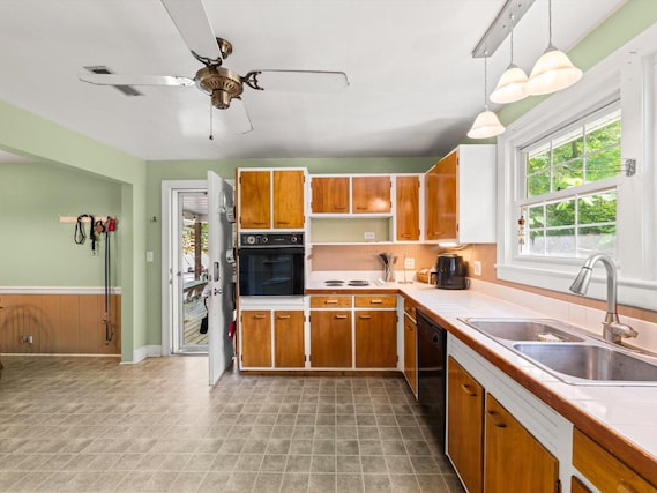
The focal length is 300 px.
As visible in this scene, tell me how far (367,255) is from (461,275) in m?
1.11

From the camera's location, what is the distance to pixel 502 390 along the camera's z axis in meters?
1.18

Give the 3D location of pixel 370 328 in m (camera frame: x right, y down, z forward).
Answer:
(0.42, 0.83, 3.06)

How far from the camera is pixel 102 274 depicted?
12.1 feet

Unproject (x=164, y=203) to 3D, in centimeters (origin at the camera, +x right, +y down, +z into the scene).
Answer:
(-200, -52, 371)

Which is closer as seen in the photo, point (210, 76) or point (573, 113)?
point (210, 76)

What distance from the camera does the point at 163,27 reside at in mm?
1482

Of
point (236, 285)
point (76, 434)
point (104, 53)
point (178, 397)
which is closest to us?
point (104, 53)

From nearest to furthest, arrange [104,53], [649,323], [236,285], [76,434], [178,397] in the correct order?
[649,323]
[104,53]
[76,434]
[178,397]
[236,285]

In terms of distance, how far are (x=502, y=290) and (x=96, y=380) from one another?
12.7 feet

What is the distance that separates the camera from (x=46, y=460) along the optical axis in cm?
190

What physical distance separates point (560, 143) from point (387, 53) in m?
1.24

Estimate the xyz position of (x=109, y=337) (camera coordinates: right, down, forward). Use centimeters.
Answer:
(-264, 110, 364)

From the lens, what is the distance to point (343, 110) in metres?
2.41

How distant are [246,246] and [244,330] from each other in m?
0.86

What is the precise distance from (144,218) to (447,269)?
3527mm

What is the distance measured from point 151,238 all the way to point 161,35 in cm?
273

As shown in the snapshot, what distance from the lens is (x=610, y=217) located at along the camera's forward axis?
1.56 m

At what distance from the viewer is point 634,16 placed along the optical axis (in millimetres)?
1328

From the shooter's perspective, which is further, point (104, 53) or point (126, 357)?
point (126, 357)

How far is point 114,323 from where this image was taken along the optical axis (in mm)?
3683

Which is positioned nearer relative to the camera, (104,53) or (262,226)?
(104,53)

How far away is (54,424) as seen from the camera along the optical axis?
7.45ft
